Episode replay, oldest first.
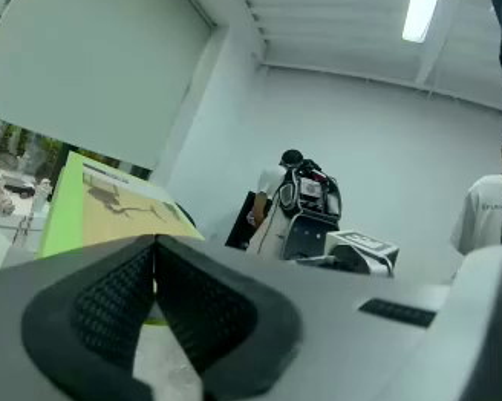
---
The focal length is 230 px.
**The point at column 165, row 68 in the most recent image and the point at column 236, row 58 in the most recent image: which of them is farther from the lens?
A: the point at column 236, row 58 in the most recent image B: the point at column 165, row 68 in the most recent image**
A

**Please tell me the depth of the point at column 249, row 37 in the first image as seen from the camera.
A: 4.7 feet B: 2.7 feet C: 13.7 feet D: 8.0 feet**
D

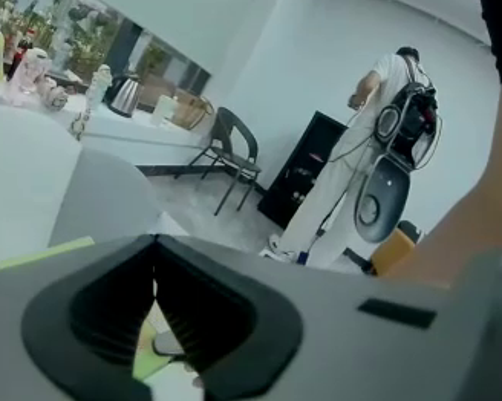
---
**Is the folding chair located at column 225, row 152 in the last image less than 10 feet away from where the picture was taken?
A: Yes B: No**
A

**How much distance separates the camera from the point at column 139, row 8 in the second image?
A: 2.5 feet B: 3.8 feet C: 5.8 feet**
A

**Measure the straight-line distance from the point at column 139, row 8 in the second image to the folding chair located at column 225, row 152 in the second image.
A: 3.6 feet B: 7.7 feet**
A

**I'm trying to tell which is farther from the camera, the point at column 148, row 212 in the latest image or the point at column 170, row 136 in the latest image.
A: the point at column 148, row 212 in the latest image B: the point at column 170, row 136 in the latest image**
B

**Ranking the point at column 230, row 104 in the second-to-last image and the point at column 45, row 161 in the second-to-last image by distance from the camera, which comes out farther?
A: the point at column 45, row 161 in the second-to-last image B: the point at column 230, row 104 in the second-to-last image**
B

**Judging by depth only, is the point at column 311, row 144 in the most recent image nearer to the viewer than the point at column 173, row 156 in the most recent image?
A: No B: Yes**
A

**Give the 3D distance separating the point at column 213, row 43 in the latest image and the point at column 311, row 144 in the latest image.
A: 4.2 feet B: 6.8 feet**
A

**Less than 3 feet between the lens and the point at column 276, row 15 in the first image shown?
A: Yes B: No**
B

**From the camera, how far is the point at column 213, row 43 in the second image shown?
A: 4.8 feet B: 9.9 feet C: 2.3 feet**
A

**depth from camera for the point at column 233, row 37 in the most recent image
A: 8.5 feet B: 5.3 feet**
B

